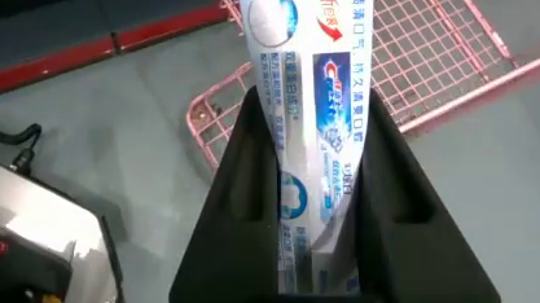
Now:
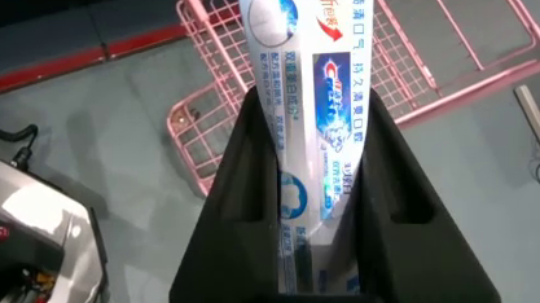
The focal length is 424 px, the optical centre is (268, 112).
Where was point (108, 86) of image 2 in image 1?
[119, 81]
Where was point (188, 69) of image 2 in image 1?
[207, 61]
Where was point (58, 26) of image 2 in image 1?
[63, 14]
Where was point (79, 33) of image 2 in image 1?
[86, 21]
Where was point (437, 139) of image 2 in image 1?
[485, 130]
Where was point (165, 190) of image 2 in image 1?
[185, 196]
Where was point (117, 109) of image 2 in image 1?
[130, 106]
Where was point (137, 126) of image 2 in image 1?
[153, 124]
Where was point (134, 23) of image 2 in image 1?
[146, 10]
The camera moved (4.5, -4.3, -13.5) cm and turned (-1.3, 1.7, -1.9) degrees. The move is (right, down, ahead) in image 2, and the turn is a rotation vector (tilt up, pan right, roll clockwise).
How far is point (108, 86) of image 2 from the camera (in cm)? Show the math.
In image 1: (119, 81)
Lens distortion: small
With the camera's turn undone = (119, 81) rotated by (1.3, -1.7, 1.9) degrees = (106, 66)
Parallax in y = 66 - 86 = -20 px
Pixels from centre = 66 - 112 = -46 px
Depth = (focal length × move down - pixels from centre × move ahead) / parallax = (424 × (-4.3) - (-46) × (-13.5)) / (-20) = (-1823.2 - 621) / (-20) = -2444.2 / (-20) = 122.2 cm
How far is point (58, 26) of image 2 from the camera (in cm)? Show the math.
In image 1: (63, 14)
Lens distortion: small
With the camera's turn undone = (63, 14) rotated by (1.3, -1.7, 1.9) degrees = (50, -5)
Parallax in y = -5 - 26 = -31 px
Pixels from centre = -5 - 112 = -117 px
Depth = (focal length × move down - pixels from centre × move ahead) / parallax = (424 × (-4.3) - (-117) × (-13.5)) / (-31) = (-1823.2 - 1579.5) / (-31) = -3402.7 / (-31) = 109.8 cm
